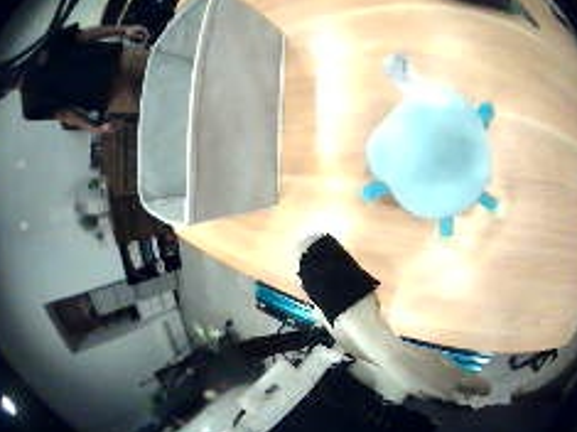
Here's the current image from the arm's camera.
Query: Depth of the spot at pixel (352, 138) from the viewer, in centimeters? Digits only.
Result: 22.6
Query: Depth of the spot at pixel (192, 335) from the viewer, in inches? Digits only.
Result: 112.0
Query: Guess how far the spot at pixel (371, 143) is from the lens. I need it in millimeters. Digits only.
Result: 157
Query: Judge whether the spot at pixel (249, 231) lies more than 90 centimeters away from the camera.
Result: no
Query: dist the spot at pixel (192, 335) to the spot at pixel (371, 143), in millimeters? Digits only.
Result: 3995
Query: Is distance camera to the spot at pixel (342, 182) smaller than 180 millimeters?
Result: no
